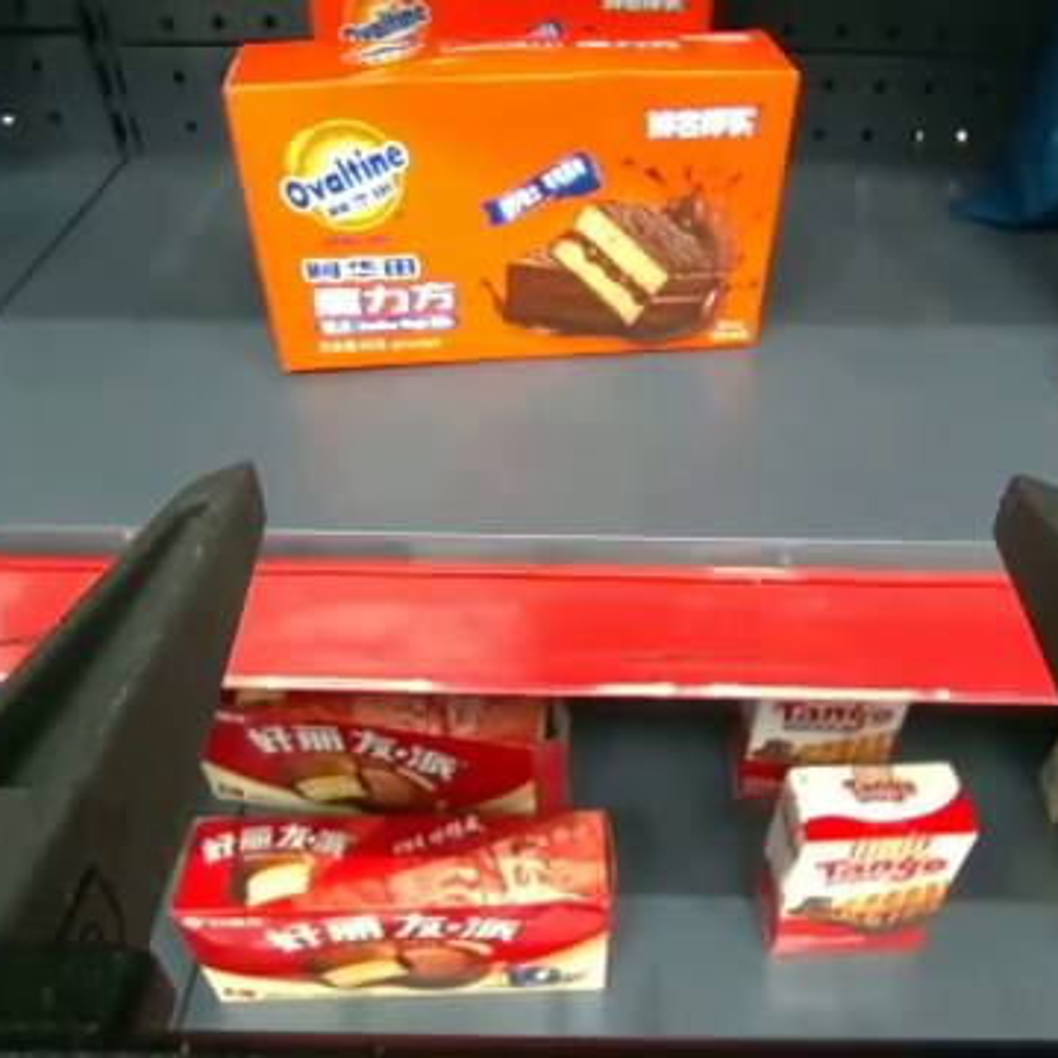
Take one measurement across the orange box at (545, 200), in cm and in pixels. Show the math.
Actual span ≈ 18.1 cm
Edge pixels: (248, 208), (779, 195)
Span in pixels = √((779 - 248)² + (208 - 195)²) = 531 px
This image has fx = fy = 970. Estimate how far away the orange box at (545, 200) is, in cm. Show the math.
Distance = focal length · actual span / span in pixels = 970 · 18.1 / 531 = 33.1 cm
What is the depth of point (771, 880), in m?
0.60
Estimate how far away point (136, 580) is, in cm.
9.7
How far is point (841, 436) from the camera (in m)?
0.34
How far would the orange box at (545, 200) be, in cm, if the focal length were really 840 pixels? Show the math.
Distance = focal length · actual span / span in pixels = 840 · 18.1 / 531 = 28.6 cm
